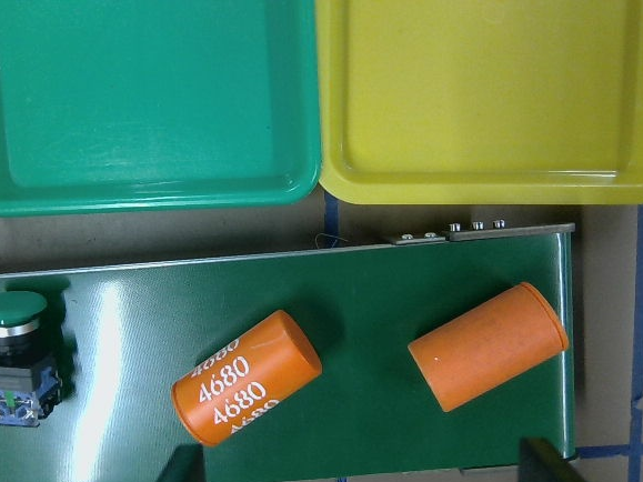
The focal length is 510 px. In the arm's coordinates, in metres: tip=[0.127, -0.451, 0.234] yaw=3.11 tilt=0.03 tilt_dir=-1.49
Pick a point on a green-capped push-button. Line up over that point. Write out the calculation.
Green-capped push-button: pixel (12, 308)
Where the gripper would land: (340, 340)
Gap right in the image: about -0.202 m
Gap up in the image: about 0.026 m
Image right, in the arm's axes = (cos(yaw), sin(yaw)) = (cos(3.11), sin(3.11)) = (-1.000, 0.032)
Image up, in the arm's axes = (-sin(yaw), cos(yaw)) = (-0.032, -1.000)
Move = gap right * image right + gap up * image up = -0.202 * (-1.000, 0.032) + 0.026 * (-0.032, -1.000) = (0.201, -0.032) m
Target = tip + move = (0.127, -0.451) + (0.201, -0.032) = (0.328, -0.483) m
Distance to move = sqrt(0.201^2 + (-0.032)^2) = 0.204 m
Lined up already (within 0.02 m)? 0.204 >= 0.02, so no
